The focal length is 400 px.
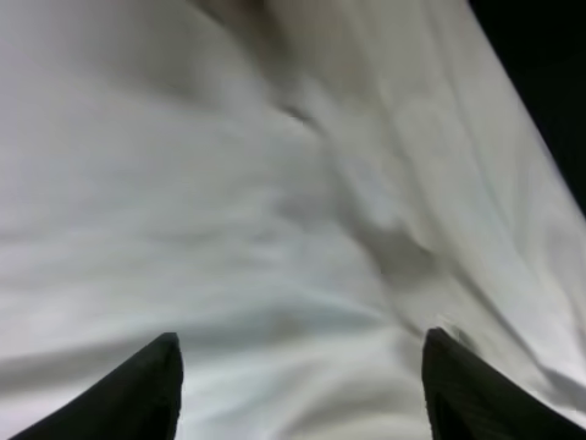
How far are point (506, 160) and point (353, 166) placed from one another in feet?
0.226

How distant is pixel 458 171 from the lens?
176mm

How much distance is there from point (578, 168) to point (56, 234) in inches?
9.45

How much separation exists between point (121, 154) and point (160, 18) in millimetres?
57

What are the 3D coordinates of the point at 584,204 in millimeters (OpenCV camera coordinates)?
(138, -7, 184)

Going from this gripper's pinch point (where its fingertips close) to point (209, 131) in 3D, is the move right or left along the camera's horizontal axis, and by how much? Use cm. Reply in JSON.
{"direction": "left", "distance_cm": 3.6}

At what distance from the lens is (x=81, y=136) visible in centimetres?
16.6

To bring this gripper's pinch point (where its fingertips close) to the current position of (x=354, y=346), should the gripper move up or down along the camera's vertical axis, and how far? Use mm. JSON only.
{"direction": "down", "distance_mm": 32}

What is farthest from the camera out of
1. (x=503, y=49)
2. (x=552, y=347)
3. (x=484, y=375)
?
(x=552, y=347)

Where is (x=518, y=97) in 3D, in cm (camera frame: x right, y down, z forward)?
(9.6, -5.2, 16.5)

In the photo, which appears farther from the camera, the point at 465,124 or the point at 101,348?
the point at 101,348

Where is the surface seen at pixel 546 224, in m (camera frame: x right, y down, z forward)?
(0.122, 0.002, 0.187)

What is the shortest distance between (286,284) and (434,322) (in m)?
0.080

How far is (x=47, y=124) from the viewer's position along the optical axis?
0.164 meters

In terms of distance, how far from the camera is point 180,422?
22.4 cm

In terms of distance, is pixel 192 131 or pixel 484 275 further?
pixel 484 275

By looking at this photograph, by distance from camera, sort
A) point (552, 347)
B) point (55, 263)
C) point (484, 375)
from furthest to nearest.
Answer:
1. point (552, 347)
2. point (55, 263)
3. point (484, 375)

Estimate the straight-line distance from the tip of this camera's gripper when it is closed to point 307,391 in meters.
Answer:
0.138

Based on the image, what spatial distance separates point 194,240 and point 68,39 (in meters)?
0.094

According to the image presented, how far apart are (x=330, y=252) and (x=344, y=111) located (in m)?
0.065

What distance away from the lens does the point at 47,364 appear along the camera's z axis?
207 millimetres

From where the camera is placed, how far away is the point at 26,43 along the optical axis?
153 millimetres

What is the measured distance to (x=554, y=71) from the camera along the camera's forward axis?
162mm

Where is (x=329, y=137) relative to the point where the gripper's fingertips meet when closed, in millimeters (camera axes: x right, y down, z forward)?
(14, -70, 74)

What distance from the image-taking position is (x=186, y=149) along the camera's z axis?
16.9cm

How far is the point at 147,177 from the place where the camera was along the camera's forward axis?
0.173 metres
